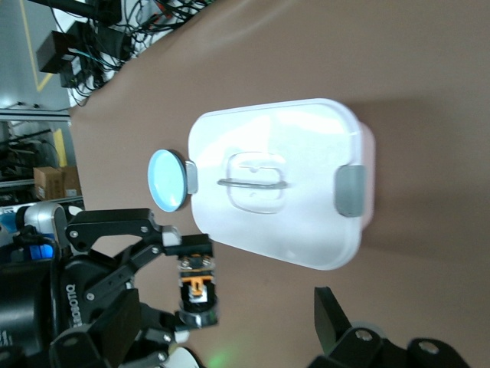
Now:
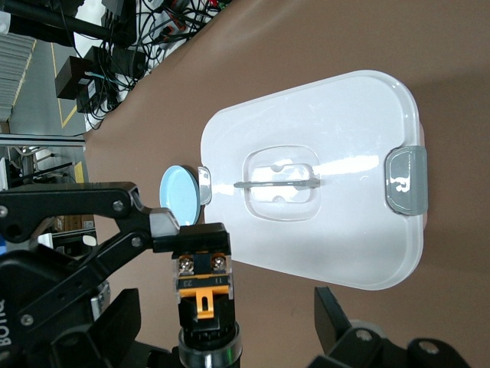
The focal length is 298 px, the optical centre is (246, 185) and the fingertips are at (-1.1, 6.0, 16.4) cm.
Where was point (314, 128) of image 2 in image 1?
[284, 141]
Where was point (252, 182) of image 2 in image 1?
[232, 181]
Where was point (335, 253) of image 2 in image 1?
[294, 241]
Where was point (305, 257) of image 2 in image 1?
[272, 242]
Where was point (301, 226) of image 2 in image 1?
[270, 218]
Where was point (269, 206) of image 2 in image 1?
[246, 200]
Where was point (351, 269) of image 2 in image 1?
[305, 253]
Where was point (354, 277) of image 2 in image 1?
[307, 260]
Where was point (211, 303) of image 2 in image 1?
[201, 286]
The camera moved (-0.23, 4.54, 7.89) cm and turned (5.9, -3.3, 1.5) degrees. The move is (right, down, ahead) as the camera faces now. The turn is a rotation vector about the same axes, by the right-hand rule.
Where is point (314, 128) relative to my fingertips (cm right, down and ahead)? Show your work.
Match in image 1: (284, 141)
Lens distortion: small
Corrected for the turn = (284, 141) rotated by (-5.9, 3.3, -1.5) degrees = (300, 171)
Shift in y = 171 - 128 = 43 px
Pixels from centre = 171 - 185 = -14 px
Depth = (focal length * move down - pixels from centre * move ahead) / shift = (298 * 4.54 - (-14) * 7.89) / 43 = (1352.92 - (-110.46)) / 43 = 1463.38 / 43 = 34.0 cm
Right of the camera = (x - centre x) * depth / focal length = (314 - 246) * 34.0 / 298 = 7.8 cm
Down from the camera = (y - centre y) * depth / focal length = (128 - 185) * 34.0 / 298 = -6.5 cm
From the fingertips = (right, down, depth) - fingertips = (7.8, -6.5, 34.0) - (-1.1, 6.0, 16.4) = (8.9, -12.5, 17.6) cm
Between the fingers? no
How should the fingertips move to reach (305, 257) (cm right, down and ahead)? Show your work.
Match in image 1: (272, 242)
Lens distortion: small
Corrected for the turn = (272, 242) rotated by (-5.9, 3.3, -1.5) degrees = (292, 274)
Shift in y = 274 - 257 = 17 px
Pixels from centre = 274 - 185 = 89 px
Depth = (focal length * move down - pixels from centre * move ahead) / shift = (298 * 4.54 - 89 * 7.89) / 17 = (1352.92 - 702.21) / 17 = 650.71 / 17 = 38.3 cm
Right of the camera = (x - centre x) * depth / focal length = (305 - 246) * 38.3 / 298 = 7.6 cm
Down from the camera = (y - centre y) * depth / focal length = (257 - 185) * 38.3 / 298 = 9.3 cm
From the fingertips = (right, down, depth) - fingertips = (7.6, 9.3, 38.3) - (-1.1, 6.0, 16.4) = (8.7, 3.3, 21.9) cm
Between the fingers? no
